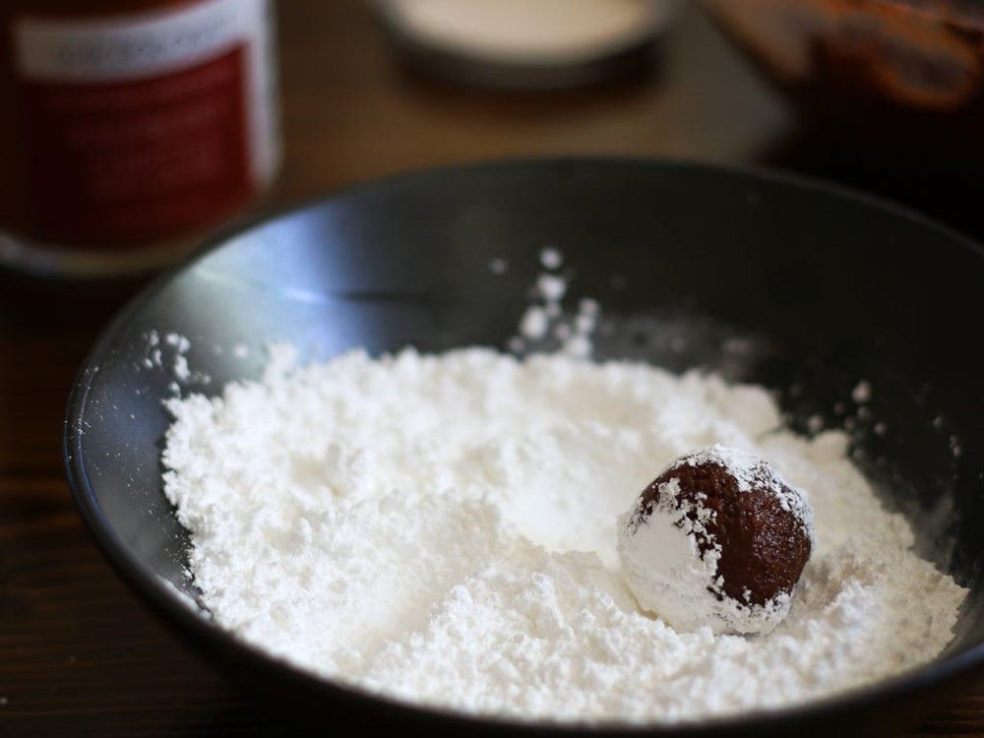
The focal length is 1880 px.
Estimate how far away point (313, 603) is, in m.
0.29
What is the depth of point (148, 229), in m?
0.40
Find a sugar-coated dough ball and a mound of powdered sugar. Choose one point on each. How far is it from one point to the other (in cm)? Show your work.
Sugar-coated dough ball: pixel (716, 542), depth ≈ 29.6 cm
Mound of powdered sugar: pixel (518, 537), depth ≈ 31.0 cm
Difference in the image plane ≈ 3.1 cm
Depth difference = 31.0 − 29.6 = 1.4 cm
Total distance = √(difference in the image plane² + depth difference²) = √(3.1² + 1.4²) = 3.4 cm
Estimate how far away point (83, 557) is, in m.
0.34
